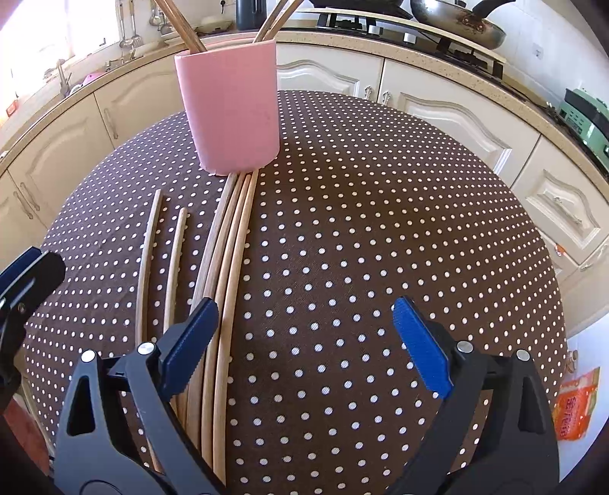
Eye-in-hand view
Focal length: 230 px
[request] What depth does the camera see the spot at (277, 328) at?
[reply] ~0.119 metres.
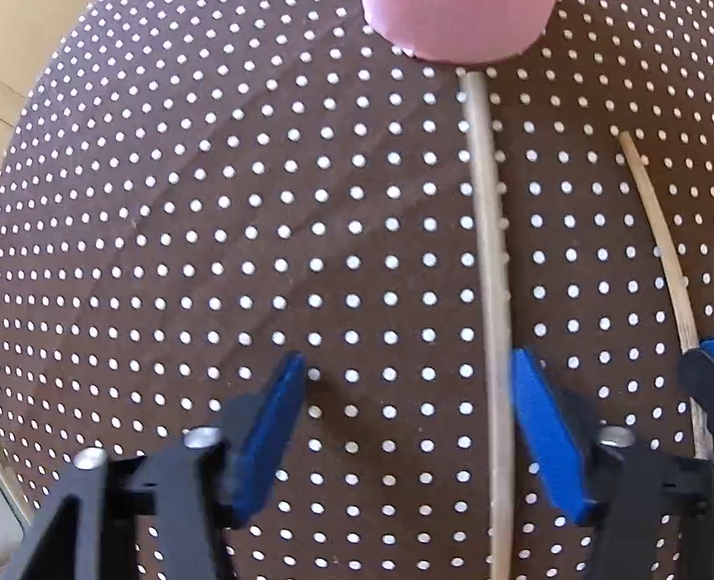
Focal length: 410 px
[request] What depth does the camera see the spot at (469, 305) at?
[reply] ~0.133 metres.
